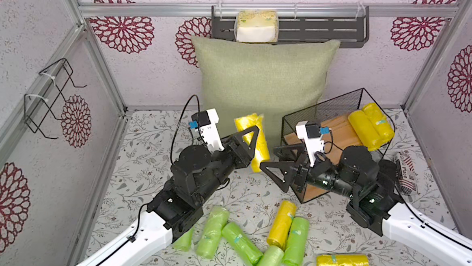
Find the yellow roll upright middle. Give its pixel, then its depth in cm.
(284, 212), 90.9 cm
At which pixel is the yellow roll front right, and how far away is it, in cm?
(332, 264), 80.9 cm
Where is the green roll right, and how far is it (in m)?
(297, 234), 0.863 m
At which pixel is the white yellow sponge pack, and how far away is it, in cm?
(251, 26), 92.1 cm
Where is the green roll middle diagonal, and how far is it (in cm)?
(238, 240), 84.4 cm
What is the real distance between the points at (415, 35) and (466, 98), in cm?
26.7
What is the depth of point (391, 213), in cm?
54.8
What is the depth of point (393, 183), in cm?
98.1
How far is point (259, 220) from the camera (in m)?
0.932
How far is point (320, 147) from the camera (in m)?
0.629
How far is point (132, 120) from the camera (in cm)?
120.6
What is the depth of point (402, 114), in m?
1.223
